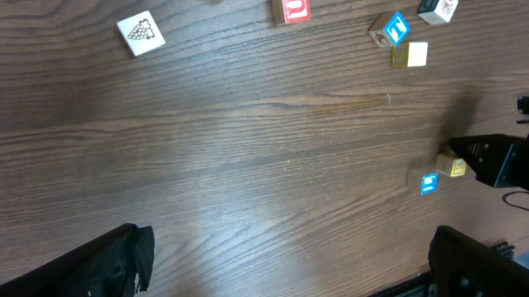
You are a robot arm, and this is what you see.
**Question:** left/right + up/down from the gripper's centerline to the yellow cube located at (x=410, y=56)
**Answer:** Right by 0.166 meters; up by 0.011 meters.

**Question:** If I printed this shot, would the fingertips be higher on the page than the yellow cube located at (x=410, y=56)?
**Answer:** No.

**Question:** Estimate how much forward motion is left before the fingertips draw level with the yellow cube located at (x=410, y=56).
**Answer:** 0.299 meters.

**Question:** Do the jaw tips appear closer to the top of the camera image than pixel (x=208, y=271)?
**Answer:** Yes.

